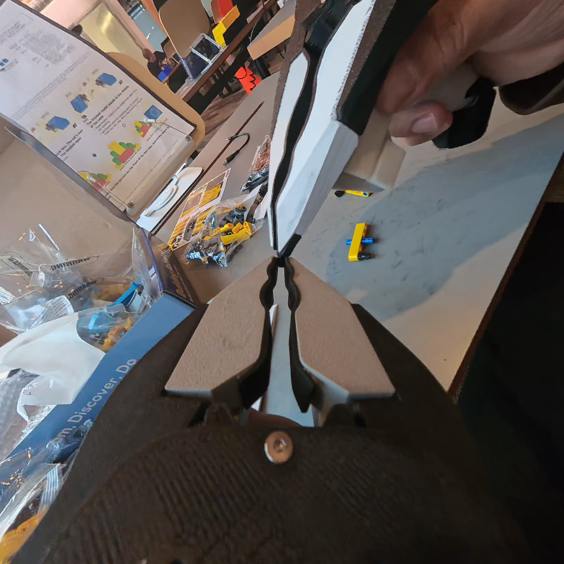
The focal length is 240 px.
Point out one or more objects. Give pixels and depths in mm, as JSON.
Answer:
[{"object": "yellow beam", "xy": [357, 242], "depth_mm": 204}, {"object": "counter", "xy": [427, 244], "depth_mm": 178}]

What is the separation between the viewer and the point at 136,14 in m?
4.554

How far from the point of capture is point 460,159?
20.1 centimetres

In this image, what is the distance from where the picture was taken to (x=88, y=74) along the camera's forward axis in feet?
1.535

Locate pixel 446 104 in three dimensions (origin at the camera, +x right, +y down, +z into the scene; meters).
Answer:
(0.091, -0.099, 0.132)

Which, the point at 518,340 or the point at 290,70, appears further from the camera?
the point at 518,340

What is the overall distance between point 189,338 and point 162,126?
0.597 m

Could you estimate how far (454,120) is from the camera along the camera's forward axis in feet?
0.468

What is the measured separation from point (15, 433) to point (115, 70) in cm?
65.0

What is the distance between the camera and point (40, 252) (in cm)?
37.0

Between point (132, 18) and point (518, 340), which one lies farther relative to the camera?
point (132, 18)

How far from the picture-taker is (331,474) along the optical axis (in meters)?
0.046

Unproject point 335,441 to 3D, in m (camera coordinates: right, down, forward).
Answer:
(0.011, 0.034, 0.051)

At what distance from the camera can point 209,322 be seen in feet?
0.282

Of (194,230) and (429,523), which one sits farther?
(194,230)

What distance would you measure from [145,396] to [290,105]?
14.4cm

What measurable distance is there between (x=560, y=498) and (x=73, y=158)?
77.7 cm

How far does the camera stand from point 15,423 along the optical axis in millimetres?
310
